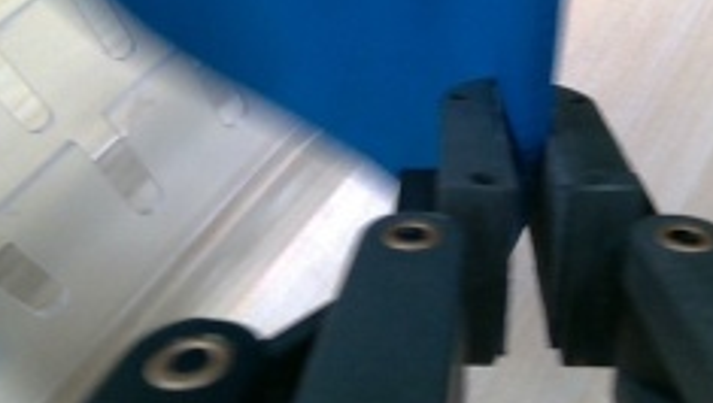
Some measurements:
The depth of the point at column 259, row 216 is 246 millimeters.
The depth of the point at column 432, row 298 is 66 millimeters.
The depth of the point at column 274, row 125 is 264 millimeters.
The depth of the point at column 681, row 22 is 238 millimeters.
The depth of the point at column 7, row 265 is 264 millimeters.
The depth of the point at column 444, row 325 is 63 millimeters.
